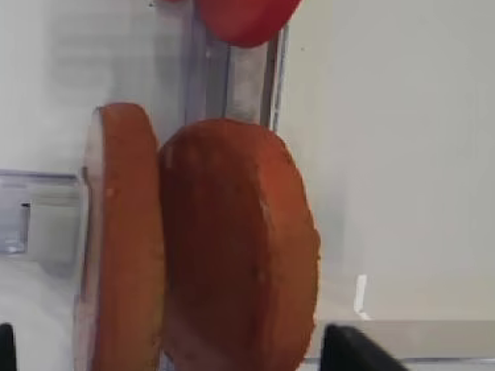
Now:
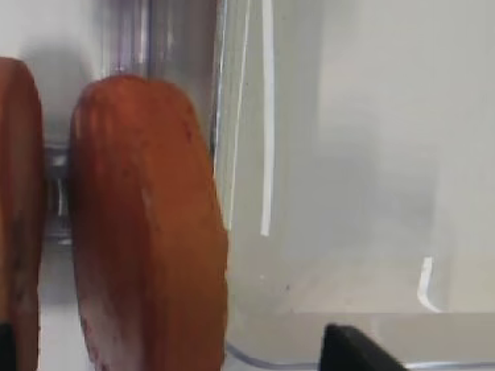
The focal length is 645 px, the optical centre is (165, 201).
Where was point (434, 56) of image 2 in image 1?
[426, 111]
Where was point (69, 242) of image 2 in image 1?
hidden
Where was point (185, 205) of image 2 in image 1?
[290, 211]
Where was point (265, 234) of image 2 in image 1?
hidden
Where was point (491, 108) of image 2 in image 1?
[469, 153]
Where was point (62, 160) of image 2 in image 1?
hidden
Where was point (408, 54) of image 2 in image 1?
[406, 109]
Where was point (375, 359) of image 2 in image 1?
on the gripper
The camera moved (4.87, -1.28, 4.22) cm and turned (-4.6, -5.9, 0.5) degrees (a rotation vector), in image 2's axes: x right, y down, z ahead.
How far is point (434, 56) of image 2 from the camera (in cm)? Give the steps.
Match in image 1: (426, 111)
Lens distortion: small
With the camera's turn undone = (426, 111) rotated by (4.6, 5.9, -0.5) degrees = (511, 49)
Shift in x = 511 - 434 = 77 px
Pixels from centre = 511 - 165 = 346 px
Depth = (focal length × move right - pixels from centre × move ahead) / shift = (645 × 4.87 - 346 × 4.22) / 77 = (3141.15 - 1460.12) / 77 = 1681.03 / 77 = 21.8 cm
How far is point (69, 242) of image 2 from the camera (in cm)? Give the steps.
Match in image 1: hidden, so can't triangulate
Estimated depth ≈ 22.5 cm
